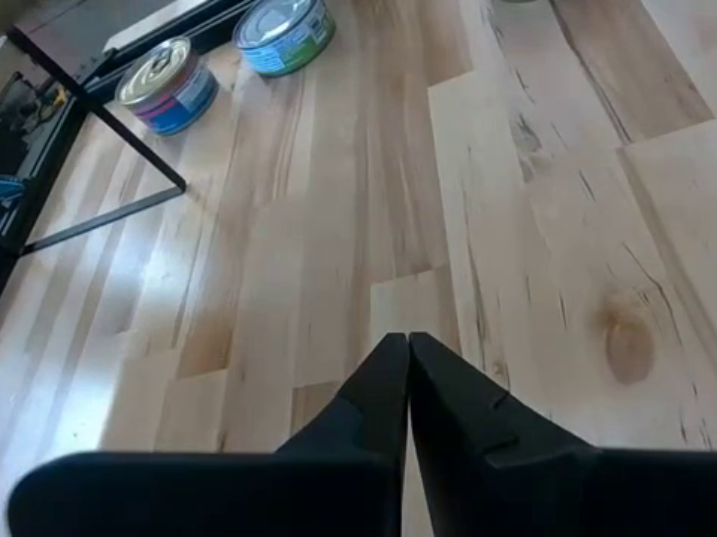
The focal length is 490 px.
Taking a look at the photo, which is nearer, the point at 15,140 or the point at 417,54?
the point at 417,54

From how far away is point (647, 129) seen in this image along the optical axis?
0.231 meters

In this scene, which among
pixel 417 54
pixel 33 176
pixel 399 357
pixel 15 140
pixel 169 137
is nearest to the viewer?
pixel 399 357

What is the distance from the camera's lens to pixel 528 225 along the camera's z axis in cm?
23.3

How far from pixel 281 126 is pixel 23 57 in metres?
0.166

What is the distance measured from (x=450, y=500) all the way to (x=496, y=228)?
18.5 centimetres

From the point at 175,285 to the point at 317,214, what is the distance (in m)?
0.112

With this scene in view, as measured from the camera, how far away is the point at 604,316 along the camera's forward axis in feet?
0.639

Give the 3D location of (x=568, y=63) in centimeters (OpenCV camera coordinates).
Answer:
(12.2, -11.9, 27.8)

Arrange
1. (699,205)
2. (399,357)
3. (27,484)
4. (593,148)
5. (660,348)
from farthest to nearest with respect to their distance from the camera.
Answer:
(593,148)
(699,205)
(660,348)
(399,357)
(27,484)

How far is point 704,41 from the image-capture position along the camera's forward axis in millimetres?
244

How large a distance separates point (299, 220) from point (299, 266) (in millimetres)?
37

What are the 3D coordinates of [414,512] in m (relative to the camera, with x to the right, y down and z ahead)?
(0.022, 0.096, 0.188)

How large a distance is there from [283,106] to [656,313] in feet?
1.016

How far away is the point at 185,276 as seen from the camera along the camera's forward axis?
0.331 meters

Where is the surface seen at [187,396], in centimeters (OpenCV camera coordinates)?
(-9.6, 7.2, 27.3)

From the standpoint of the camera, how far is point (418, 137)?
0.300 metres

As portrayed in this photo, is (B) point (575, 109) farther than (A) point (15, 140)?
No

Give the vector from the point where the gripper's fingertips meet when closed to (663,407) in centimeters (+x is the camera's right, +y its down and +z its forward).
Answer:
(9.7, 3.0, 6.0)

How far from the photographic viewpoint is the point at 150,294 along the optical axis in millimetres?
338

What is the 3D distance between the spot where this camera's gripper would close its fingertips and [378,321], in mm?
134

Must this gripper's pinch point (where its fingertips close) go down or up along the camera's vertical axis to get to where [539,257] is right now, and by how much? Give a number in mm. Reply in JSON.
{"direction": "up", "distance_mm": 25}

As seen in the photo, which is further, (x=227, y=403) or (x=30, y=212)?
(x=30, y=212)

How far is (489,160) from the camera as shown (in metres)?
0.266

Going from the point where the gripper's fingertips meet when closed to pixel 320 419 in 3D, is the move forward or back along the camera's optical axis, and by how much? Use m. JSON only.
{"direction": "back", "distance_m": 0.043}

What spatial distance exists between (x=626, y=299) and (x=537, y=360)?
4.4cm

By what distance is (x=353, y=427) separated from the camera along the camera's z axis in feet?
0.209
